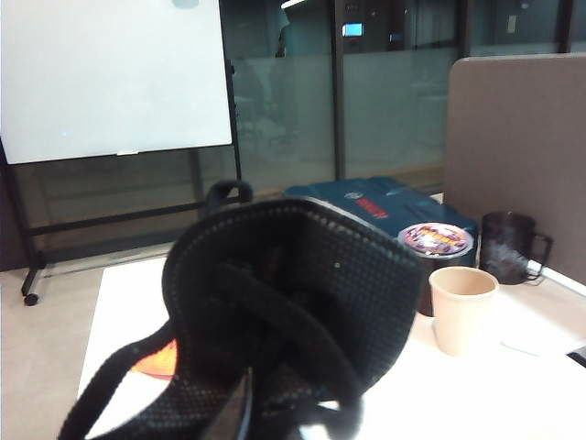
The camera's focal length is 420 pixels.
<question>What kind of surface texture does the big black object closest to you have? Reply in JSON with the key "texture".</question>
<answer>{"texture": "fine grid-like or dimpled"}</answer>
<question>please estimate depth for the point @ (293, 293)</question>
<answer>9.0 cm</answer>
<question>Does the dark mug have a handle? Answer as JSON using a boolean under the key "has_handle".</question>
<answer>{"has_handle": true}</answer>
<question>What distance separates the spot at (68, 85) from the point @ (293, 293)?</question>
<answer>221.8 cm</answer>
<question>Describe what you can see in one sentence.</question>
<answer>A large black textured object with straps is in front of a white table holding a blue case, a dark container with a colorful lid, a paper cup and a dark mug, with a whiteboard and glass walls behind.</answer>
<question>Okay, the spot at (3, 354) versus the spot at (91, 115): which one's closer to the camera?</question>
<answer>the spot at (3, 354)</answer>
